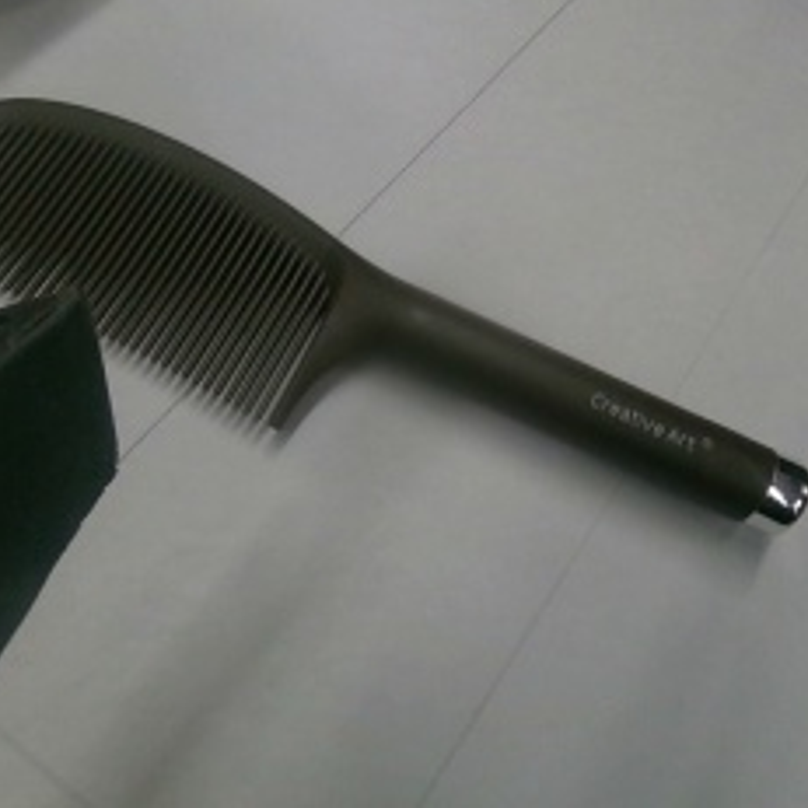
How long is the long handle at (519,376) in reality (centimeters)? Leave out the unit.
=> 10
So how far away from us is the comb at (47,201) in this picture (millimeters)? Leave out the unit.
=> 177
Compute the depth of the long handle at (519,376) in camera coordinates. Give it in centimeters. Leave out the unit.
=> 17
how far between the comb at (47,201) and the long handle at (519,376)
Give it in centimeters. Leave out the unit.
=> 12
